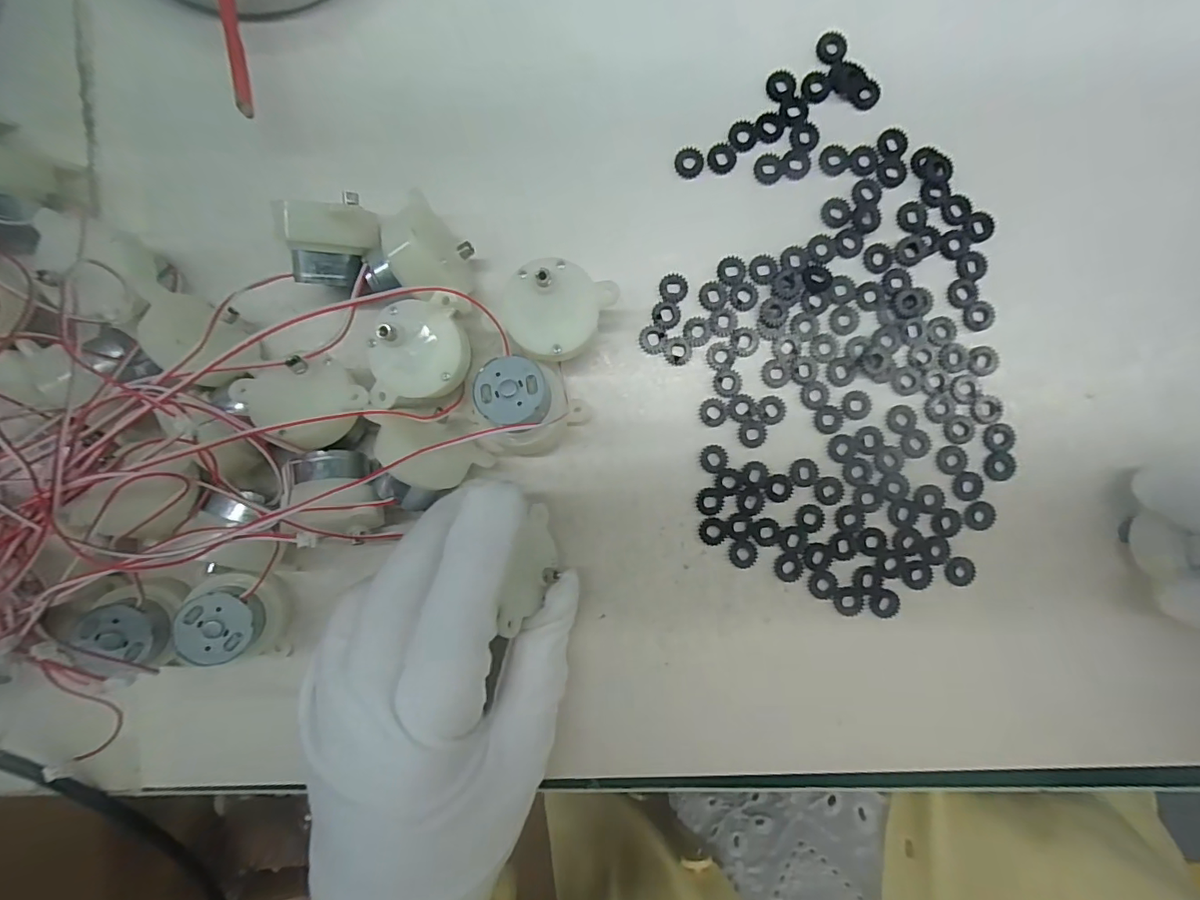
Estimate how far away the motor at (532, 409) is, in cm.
18.0
